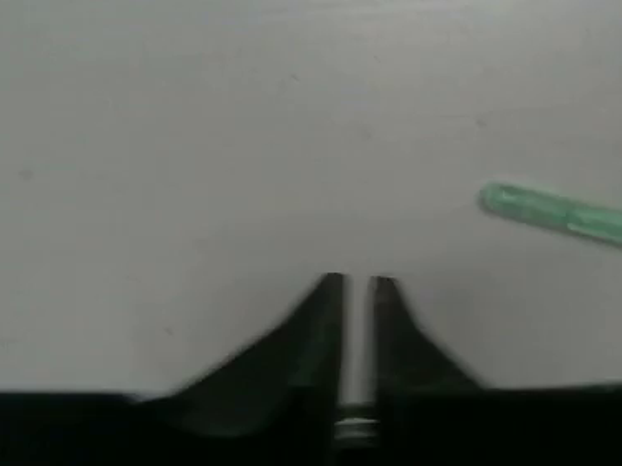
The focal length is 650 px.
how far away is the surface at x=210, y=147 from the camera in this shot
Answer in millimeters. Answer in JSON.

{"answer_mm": 318}

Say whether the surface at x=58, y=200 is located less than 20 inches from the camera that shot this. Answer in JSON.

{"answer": true}

